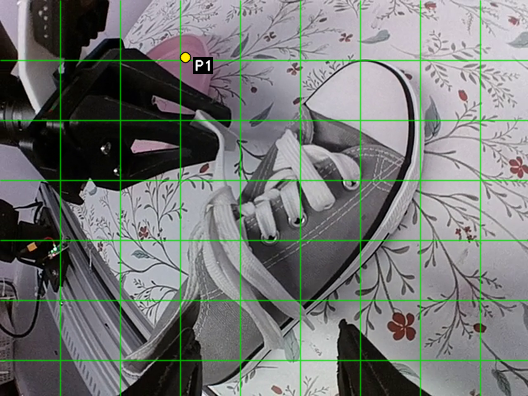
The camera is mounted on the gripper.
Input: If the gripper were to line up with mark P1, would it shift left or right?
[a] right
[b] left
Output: b
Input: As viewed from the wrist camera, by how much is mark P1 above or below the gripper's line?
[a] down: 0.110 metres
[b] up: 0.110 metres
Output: b
